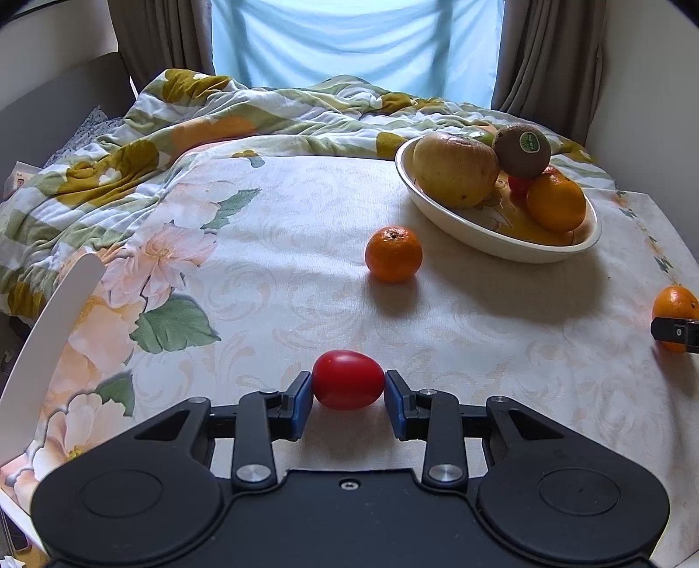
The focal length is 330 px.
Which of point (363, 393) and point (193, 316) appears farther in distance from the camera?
point (193, 316)

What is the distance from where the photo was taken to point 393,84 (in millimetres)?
1201

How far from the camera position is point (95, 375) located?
0.533 ft

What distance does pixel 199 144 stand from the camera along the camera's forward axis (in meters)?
0.710

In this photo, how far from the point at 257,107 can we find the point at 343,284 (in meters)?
0.757

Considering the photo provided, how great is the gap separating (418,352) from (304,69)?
1489 mm

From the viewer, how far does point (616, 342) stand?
17.9 centimetres

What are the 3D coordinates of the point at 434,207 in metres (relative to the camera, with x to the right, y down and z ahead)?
(0.058, -0.067, 0.213)

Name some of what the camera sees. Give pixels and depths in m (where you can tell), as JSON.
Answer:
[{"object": "white curved panel", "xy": [52, 315]}, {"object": "large orange", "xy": [675, 306]}, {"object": "loose mandarin", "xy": [393, 253], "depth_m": 0.194}, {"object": "rumpled floral quilt", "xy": [262, 118], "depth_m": 0.737}, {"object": "bowl", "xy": [502, 249], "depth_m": 0.201}, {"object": "small red tomato", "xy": [348, 380], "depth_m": 0.133}]

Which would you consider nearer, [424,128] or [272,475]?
[272,475]

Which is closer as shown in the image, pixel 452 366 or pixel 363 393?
pixel 363 393

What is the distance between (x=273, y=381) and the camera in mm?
168

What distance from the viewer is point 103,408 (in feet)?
0.491

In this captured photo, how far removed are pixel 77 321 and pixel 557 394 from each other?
0.328 metres

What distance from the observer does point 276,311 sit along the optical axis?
0.645 ft

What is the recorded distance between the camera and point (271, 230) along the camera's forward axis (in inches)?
9.68

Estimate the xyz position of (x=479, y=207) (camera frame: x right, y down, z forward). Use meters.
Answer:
(0.114, -0.086, 0.261)

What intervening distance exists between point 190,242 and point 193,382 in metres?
0.127
